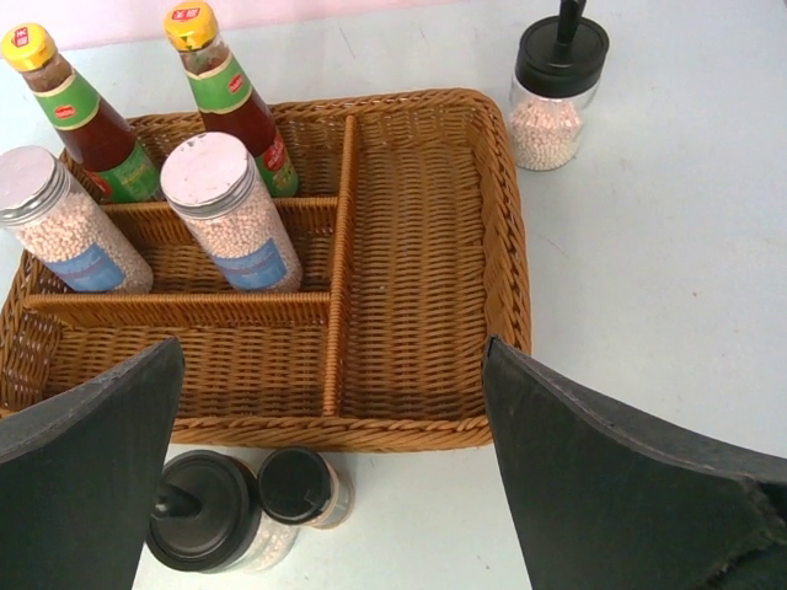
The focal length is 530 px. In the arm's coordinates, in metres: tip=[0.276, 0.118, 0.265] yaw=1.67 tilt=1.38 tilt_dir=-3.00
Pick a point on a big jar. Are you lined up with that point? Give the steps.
Big jar: pixel (202, 510)
Going straight down, the gripper lands at: (403, 485)
Error right in the picture ≈ -0.098 m
Error up in the picture ≈ -0.026 m
Picture right, in the arm's axes = (cos(yaw), sin(yaw)) = (cos(1.67), sin(1.67)) = (-0.099, 0.995)
Picture up, in the arm's axes = (-sin(yaw), cos(yaw)) = (-0.995, -0.099)
Move = error right · picture right + error up · picture up = -0.098 · (-0.099, 0.995) + (-0.026) · (-0.995, -0.099) = (0.036, -0.095) m
Goal = tip + move = (0.276, 0.118) + (0.036, -0.095) = (0.312, 0.023) m
Length of the move = √(0.036² + (-0.095)²) = 0.102 m
Lined up (within 0.02 m)? 0.102 ≥ 0.02, so no
